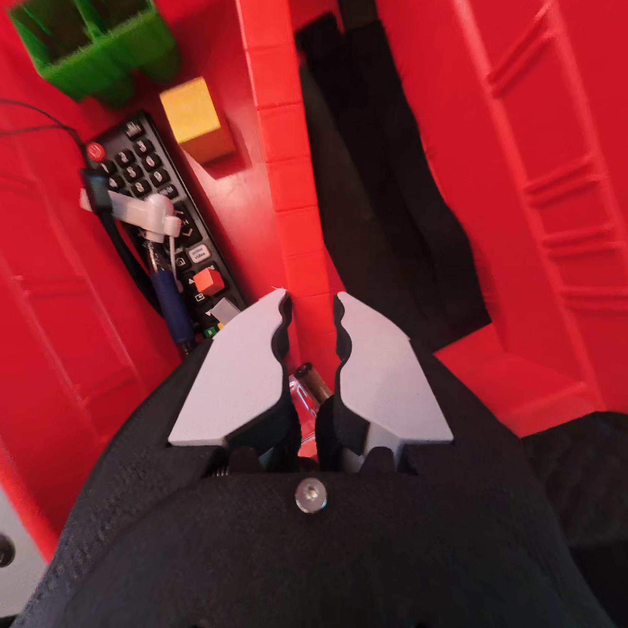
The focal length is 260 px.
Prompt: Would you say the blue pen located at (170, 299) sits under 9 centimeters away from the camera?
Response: no

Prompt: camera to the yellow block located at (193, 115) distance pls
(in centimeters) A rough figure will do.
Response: approximately 14 centimeters

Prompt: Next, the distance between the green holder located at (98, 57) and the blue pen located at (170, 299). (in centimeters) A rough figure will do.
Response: approximately 12 centimeters

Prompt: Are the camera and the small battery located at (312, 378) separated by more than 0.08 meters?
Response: yes

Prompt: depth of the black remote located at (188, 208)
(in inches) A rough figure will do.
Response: approximately 6 inches

